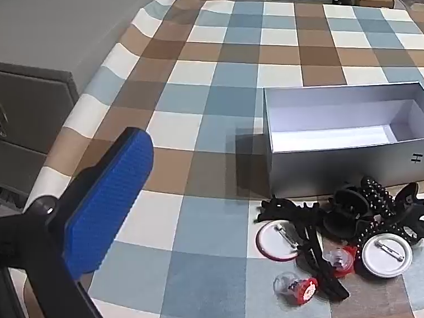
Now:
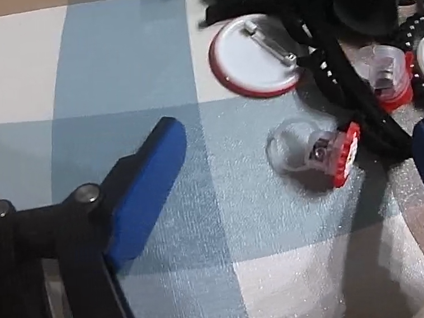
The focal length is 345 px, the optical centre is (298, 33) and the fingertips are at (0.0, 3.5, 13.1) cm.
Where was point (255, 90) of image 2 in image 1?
[275, 257]
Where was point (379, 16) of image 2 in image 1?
[348, 228]
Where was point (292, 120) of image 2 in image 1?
[288, 272]
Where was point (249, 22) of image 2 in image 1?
[278, 224]
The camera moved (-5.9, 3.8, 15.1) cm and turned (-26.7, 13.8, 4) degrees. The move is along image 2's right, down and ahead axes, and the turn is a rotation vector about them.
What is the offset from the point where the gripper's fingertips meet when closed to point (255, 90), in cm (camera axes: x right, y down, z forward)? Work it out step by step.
In image 1: (275, 257)
Lens distortion: noticeable, but triangulation still works here
Without the rotation = (275, 257) rotated by (26.7, -13.8, -4) degrees = (207, 78)
Disparity in x = 207 - 255 = -48 px
Pixels from centre = 207 - 298 = -91 px
Depth = (focal length * move right - pixels from centre * move ahead) / disparity = (345 * (-5.9) - (-91) * 15.1) / (-48) = (-2035.5 - (-1374.1)) / (-48) = -661.4 / (-48) = 13.8 cm
Right of the camera = (x - centre x) * depth / focal length = (255 - 298) * 13.8 / 345 = -1.7 cm
Down from the camera = (y - centre y) * depth / focal length = (90 - 33) * 13.8 / 345 = 2.3 cm
From the fingertips = (right, down, depth) - fingertips = (-1.7, 2.3, 13.8) - (0.0, 3.5, 13.1) = (-1.7, -1.2, 0.7) cm
Between the fingers? maybe
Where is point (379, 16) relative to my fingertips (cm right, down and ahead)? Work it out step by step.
In image 1: (348, 228)
Lens distortion: too large to triangulate
Estimated depth ~ 15.6 cm
Right of the camera = (x - centre x) * depth / focal length = (379 - 298) * 15.6 / 345 = 3.7 cm
Down from the camera = (y - centre y) * depth / focal length = (16 - 33) * 15.6 / 345 = -0.8 cm
From the fingertips = (right, down, depth) - fingertips = (3.7, -0.8, 15.6) - (0.0, 3.5, 13.1) = (3.7, -4.3, 2.5) cm
Between the fingers? no
